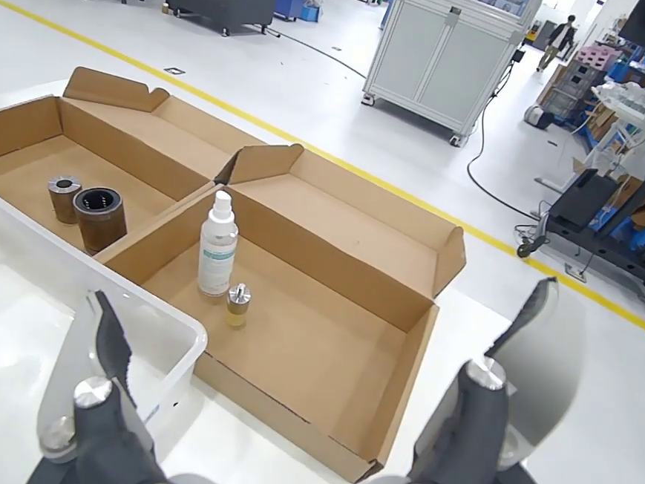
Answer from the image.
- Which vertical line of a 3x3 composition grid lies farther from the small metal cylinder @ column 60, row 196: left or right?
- right
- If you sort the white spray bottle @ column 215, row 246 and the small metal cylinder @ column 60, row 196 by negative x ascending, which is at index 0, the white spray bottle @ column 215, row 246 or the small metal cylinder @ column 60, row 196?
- the white spray bottle
